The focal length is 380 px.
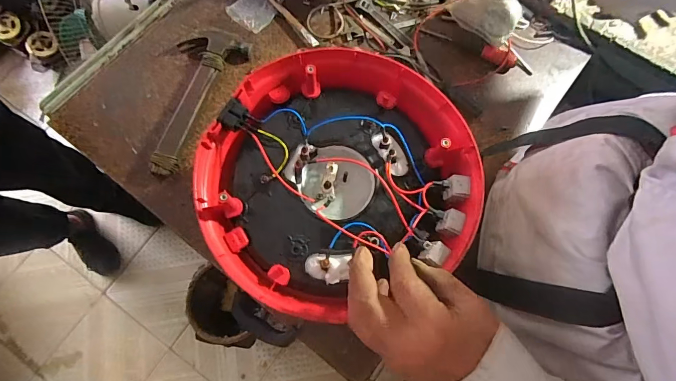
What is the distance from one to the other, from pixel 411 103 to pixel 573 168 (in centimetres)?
16.8

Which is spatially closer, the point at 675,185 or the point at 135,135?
the point at 675,185

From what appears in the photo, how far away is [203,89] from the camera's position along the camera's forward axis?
1.874ft

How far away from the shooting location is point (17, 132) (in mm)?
836

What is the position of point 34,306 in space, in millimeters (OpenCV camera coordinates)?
(-979, 373, 1221)

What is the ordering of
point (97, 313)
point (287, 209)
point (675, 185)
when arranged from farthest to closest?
1. point (97, 313)
2. point (287, 209)
3. point (675, 185)

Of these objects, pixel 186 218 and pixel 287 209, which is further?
pixel 186 218

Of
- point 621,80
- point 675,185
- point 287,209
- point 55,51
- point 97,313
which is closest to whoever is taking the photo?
point 675,185

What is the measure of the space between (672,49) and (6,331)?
5.986ft

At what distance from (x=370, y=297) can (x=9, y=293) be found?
1.470 m

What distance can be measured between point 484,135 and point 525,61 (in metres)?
0.156

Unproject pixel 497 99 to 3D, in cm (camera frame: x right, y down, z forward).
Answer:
(25.4, -14.4, 60.2)

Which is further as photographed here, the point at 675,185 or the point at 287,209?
the point at 287,209

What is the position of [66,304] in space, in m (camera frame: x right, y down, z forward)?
(-0.877, 0.369, 1.222)

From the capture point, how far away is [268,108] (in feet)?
1.327

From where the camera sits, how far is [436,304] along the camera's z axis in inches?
10.23

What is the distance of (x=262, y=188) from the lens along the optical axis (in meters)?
0.387

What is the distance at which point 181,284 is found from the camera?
4.185ft

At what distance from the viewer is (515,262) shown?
1.279 feet

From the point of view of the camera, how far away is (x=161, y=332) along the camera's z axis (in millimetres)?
1211

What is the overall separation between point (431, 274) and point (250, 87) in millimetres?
253

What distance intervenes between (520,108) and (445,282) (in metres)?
0.416

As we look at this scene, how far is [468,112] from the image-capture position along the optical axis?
58.8 centimetres
